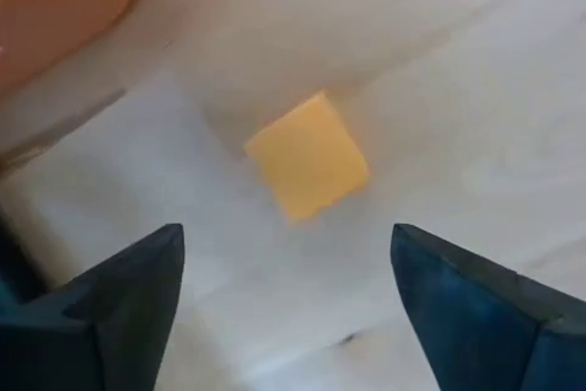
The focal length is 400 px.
| the small yellow-orange cube @ 307,171 distance from viewpoint | 12.7 cm. |
| width of the small yellow-orange cube @ 307,171 | 3.0 cm. |
